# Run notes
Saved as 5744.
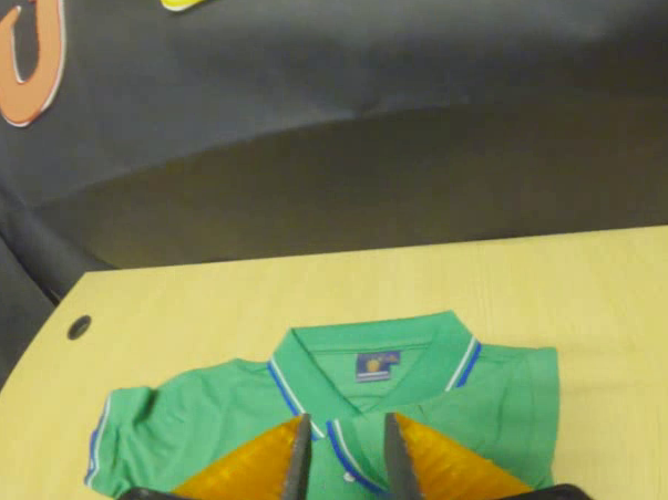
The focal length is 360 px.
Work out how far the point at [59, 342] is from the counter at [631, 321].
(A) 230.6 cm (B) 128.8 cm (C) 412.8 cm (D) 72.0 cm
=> (D)
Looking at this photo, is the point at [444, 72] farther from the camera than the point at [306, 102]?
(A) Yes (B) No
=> (B)
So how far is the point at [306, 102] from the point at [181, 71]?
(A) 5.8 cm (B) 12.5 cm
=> (B)
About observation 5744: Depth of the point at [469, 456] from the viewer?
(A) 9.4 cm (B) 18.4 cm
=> (A)
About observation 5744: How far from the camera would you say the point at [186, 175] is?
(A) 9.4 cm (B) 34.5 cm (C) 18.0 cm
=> (B)
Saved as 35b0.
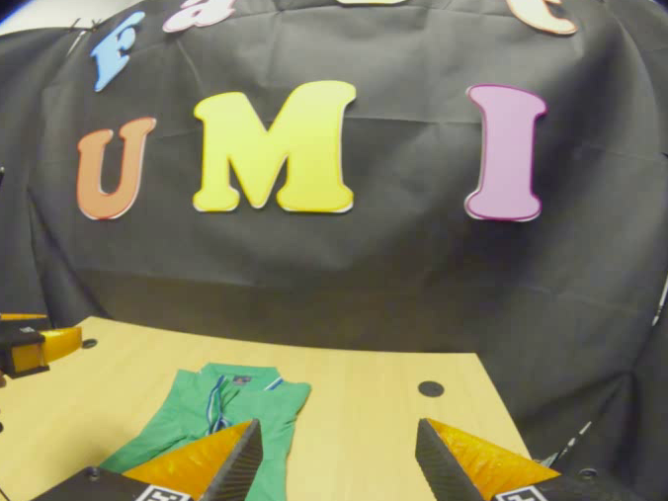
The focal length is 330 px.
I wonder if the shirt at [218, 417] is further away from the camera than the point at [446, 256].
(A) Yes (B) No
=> (B)
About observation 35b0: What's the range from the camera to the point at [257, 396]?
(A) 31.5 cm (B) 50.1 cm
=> (B)
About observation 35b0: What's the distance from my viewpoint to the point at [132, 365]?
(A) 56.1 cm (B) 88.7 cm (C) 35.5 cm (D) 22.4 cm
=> (A)
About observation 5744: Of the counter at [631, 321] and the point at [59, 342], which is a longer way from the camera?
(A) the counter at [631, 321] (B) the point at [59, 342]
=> (B)
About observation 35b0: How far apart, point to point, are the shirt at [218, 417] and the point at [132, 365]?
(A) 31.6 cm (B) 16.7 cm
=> (A)
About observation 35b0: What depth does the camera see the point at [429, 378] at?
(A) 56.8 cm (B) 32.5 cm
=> (A)
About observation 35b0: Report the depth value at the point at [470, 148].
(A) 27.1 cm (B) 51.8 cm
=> (B)
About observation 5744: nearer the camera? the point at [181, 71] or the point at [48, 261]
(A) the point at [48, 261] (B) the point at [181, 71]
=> (B)
